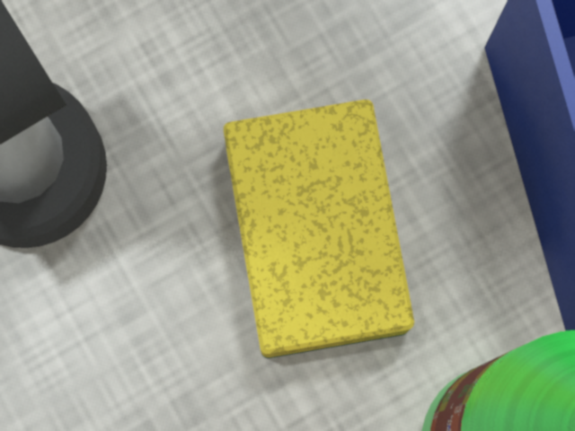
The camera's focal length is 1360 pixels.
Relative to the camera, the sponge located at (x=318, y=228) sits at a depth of 645mm.
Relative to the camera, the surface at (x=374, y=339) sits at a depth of 665mm.
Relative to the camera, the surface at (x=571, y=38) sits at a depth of 694mm.
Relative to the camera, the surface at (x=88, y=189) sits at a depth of 649mm.
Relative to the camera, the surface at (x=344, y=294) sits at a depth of 640mm.
